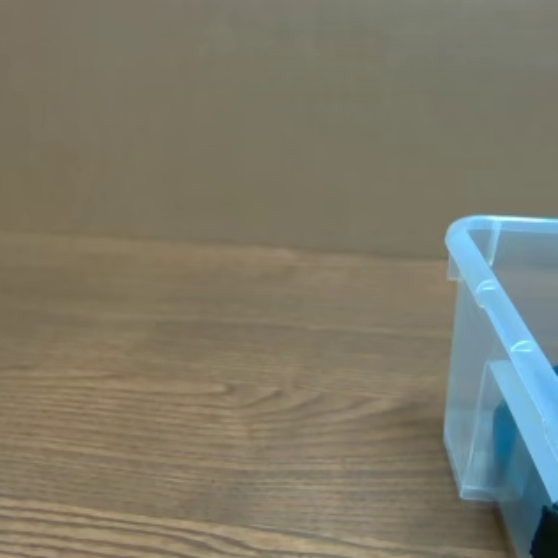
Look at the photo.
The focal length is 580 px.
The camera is 24.8 centimetres above the table.
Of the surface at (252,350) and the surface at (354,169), the surface at (354,169) is higher.
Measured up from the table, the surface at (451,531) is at 0.0 centimetres.
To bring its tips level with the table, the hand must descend 17.1 centimetres.
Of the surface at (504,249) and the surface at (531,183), the surface at (504,249) is higher.
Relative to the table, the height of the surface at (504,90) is 16.9 centimetres.
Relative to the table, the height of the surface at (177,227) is 1.7 centimetres.
